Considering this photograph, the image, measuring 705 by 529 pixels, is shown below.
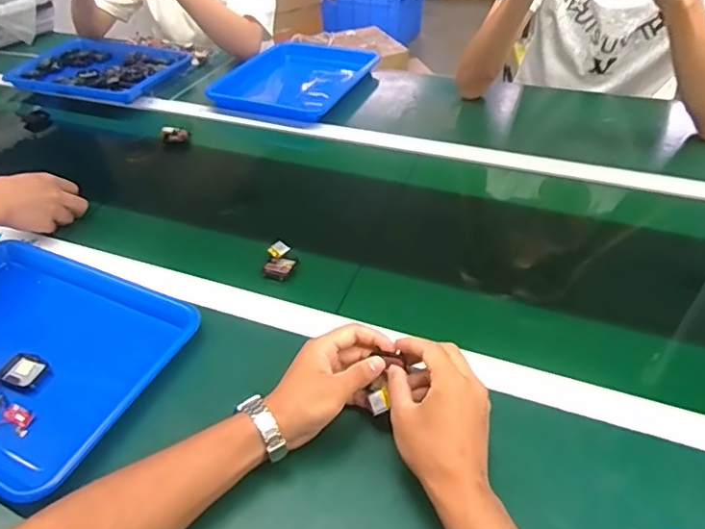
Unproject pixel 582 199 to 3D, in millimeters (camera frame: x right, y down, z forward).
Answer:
(485, -137, 1222)

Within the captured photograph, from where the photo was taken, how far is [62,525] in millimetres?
372

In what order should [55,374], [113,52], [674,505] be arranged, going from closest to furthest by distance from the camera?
[674,505] → [55,374] → [113,52]

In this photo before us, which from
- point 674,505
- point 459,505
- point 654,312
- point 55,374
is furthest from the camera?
point 654,312

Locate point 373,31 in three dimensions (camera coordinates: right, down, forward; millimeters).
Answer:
(84, -1045, 2518)

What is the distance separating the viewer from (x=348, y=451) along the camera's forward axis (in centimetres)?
49.2

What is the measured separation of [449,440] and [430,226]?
2.207 feet

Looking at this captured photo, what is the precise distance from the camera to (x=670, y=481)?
0.471 meters

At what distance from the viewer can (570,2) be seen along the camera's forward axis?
3.263 feet

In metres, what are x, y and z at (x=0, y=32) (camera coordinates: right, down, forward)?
(-0.813, -0.534, 1.220)

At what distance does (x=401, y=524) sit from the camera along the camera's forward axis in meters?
0.445

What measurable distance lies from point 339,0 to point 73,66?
6.014 feet

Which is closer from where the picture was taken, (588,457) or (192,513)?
(192,513)

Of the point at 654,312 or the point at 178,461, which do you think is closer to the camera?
the point at 178,461

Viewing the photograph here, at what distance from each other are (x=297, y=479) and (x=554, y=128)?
914mm

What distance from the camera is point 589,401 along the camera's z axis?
54.0 centimetres

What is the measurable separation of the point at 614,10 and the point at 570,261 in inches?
16.95

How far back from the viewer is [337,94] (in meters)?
1.006

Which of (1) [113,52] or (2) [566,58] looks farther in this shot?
(1) [113,52]

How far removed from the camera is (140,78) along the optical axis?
3.366ft

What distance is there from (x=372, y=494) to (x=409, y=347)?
5.06 inches

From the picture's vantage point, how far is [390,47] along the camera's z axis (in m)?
2.387

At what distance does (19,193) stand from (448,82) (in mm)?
806
